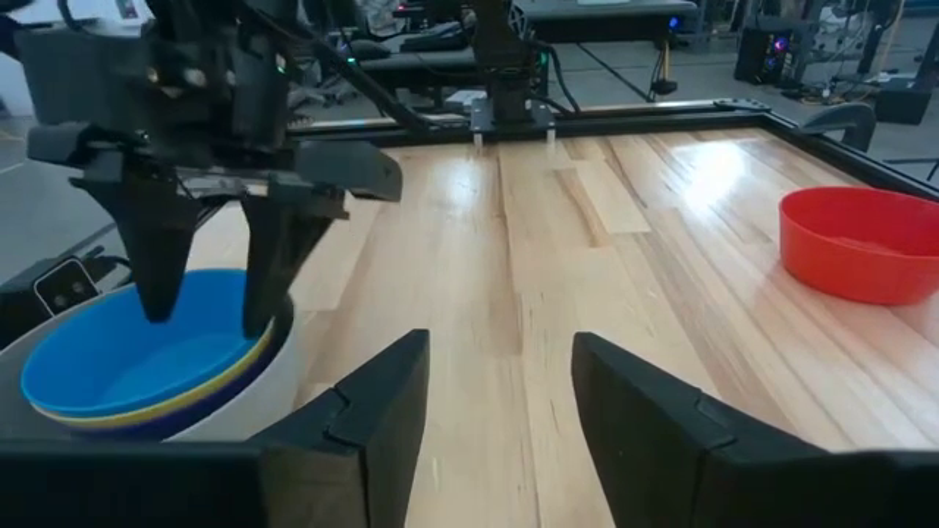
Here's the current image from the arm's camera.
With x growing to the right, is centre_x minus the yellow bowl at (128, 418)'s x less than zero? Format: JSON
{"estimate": "no"}
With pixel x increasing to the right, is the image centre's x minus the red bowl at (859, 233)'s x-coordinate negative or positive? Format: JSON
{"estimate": "negative"}
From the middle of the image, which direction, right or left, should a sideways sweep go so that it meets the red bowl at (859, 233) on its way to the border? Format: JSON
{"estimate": "right"}
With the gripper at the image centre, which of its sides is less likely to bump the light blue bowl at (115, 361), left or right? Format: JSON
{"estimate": "right"}
